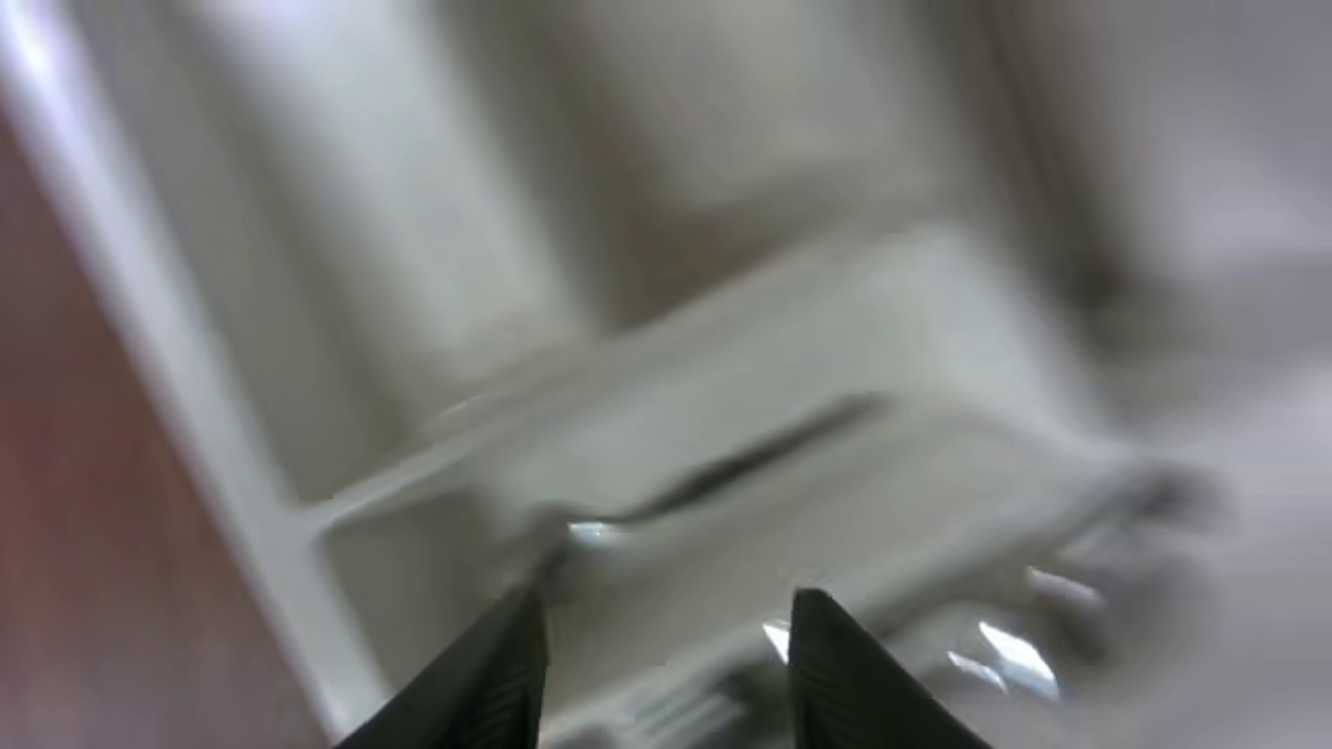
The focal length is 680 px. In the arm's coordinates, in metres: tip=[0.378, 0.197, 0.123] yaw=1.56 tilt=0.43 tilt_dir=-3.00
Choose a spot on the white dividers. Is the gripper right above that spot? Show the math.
White dividers: pixel (625, 448)
Going straight down, the gripper lands at: (689, 475)
Error right in the picture ≈ -0.022 m
Error up in the picture ≈ 0.009 m
Picture right, in the arm's axes = (cos(yaw), sin(yaw)) = (cos(1.56), sin(1.56)) = (0.011, 1.000)
Picture up, in the arm's axes = (-sin(yaw), cos(yaw)) = (-1.000, 0.011)
Move = error right * picture right + error up * picture up = -0.022 * (0.011, 1.000) + 0.009 * (-1.000, 0.011) = (-0.009, -0.022) m
Goal = tip + move = (0.378, 0.197) + (-0.009, -0.022) = (0.369, 0.175) m
Distance to move = sqrt((-0.009)^2 + (-0.022)^2) = 0.024 m
Lined up (within 0.02 m)? 0.024 >= 0.02, so no
